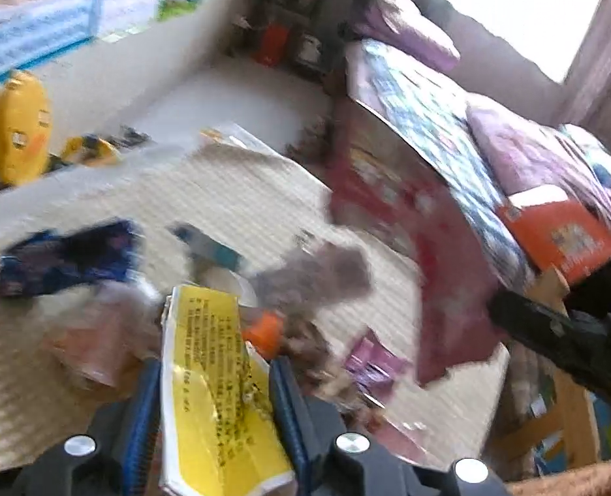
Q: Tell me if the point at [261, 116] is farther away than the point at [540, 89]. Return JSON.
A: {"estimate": false}
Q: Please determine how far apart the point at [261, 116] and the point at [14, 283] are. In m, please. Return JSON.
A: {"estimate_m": 1.65}
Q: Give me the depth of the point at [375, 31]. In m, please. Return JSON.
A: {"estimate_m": 2.02}
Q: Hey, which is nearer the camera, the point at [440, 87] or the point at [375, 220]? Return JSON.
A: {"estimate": "point at [375, 220]"}
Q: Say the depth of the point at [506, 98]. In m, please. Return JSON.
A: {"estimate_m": 2.61}
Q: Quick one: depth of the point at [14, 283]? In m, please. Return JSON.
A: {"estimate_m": 0.24}
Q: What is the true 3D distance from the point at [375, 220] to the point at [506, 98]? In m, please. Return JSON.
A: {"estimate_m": 3.04}
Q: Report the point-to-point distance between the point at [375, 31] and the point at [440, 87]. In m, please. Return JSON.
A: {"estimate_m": 0.67}
